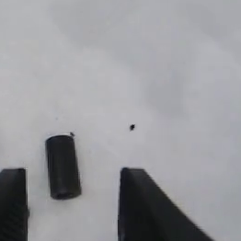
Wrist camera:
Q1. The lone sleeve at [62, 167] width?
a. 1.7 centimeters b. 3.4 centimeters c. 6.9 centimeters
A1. a.

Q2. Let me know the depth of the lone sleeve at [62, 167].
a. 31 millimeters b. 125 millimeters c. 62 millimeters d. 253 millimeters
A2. d.

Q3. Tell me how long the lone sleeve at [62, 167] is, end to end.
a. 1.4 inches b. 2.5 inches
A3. a.

